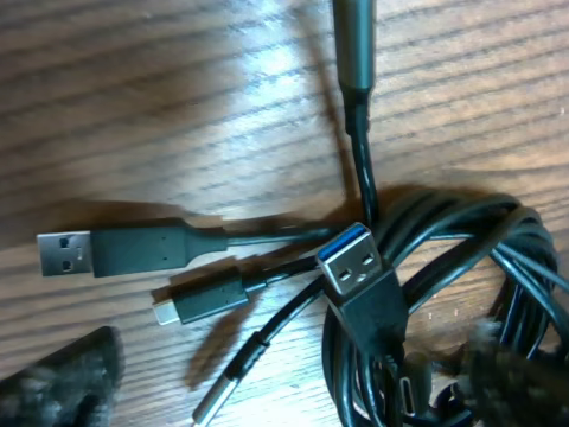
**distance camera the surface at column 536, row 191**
0.15 metres

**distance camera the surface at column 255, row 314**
0.14 metres

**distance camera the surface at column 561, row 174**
0.15 metres

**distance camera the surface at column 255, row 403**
0.15 metres

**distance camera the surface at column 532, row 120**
0.13 metres

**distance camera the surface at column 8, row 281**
0.11 metres

